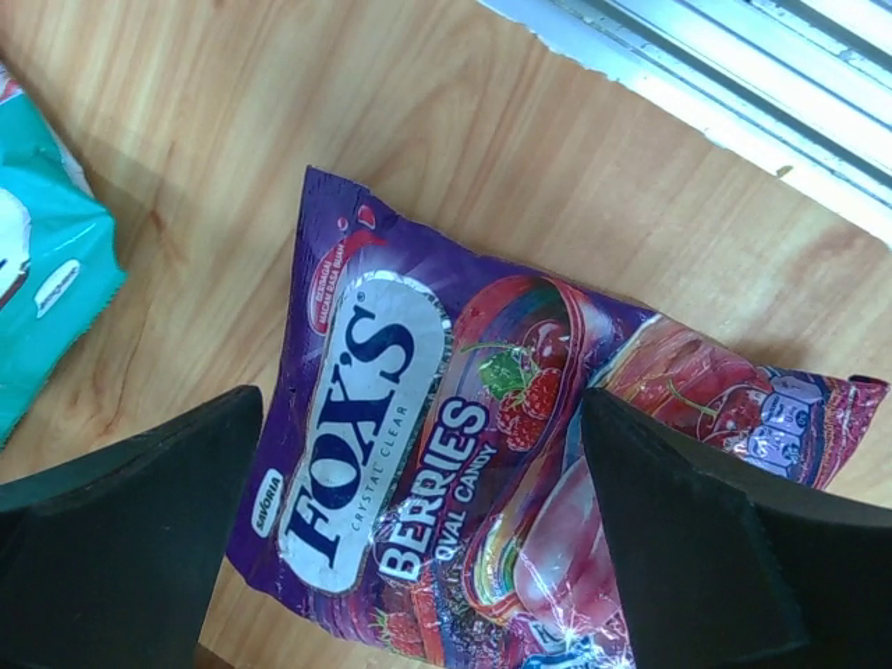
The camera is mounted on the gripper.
the teal candy packet offset left or right (m): 0.103 left
gripper advance to level with the teal candy packet (m): 0.031
